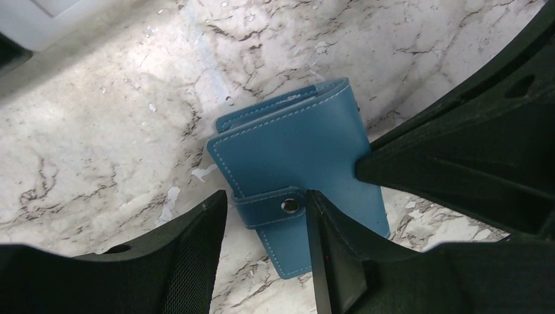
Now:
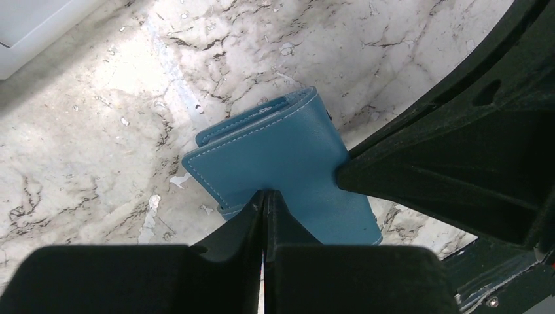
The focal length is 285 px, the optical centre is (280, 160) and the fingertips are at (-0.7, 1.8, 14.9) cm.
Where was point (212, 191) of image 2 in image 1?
[231, 180]
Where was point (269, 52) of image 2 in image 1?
[305, 48]
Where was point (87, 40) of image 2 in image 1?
[123, 20]
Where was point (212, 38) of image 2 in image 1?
[250, 29]
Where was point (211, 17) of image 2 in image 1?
[251, 8]
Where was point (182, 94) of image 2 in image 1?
[214, 84]
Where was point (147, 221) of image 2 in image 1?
[164, 213]
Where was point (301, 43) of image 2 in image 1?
[336, 43]
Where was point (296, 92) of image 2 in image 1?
[327, 82]
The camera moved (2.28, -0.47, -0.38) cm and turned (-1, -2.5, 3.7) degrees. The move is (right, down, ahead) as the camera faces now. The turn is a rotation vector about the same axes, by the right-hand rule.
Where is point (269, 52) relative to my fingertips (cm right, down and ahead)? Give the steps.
In image 1: (305, 48)
Lens distortion: small
Corrected for the turn = (305, 48) rotated by (1, 2.5, -3.7) degrees = (310, 40)
Disparity in x = 310 - 269 = 41 px
Pixels from centre = 310 - 280 = 30 px
Depth = (focal length * move right - pixels from centre * move ahead) / disparity = (285 * 2.28 - 30 * (-0.38)) / 41 = (649.8 - (-11.4)) / 41 = 661.2 / 41 = 16.1 cm
Right of the camera = (x - centre x) * depth / focal length = (269 - 280) * 16.1 / 285 = -0.6 cm
Down from the camera = (y - centre y) * depth / focal length = (52 - 160) * 16.1 / 285 = -6.1 cm
From the fingertips = (right, down, depth) - fingertips = (-0.6, -6.1, 16.1) - (-0.7, 1.8, 14.9) = (0.1, -7.9, 1.2) cm
Between the fingers? no
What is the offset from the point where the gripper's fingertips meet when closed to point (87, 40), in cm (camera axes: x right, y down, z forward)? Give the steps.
In image 1: (123, 20)
Lens distortion: small
Corrected for the turn = (123, 20) rotated by (1, 2.5, -3.7) degrees = (129, 27)
Disparity in x = 129 - 87 = 42 px
Pixels from centre = 129 - 280 = -151 px
Depth = (focal length * move right - pixels from centre * move ahead) / disparity = (285 * 2.28 - (-151) * (-0.38)) / 42 = (649.8 - 57.38) / 42 = 592.42 / 42 = 14.1 cm
Right of the camera ≈ -9.7 cm
Down from the camera ≈ -6.0 cm
From the fingertips = (right, down, depth) - fingertips = (-9.7, -6.0, 14.1) - (-0.7, 1.8, 14.9) = (-9.0, -7.8, -0.8) cm
Between the fingers? no
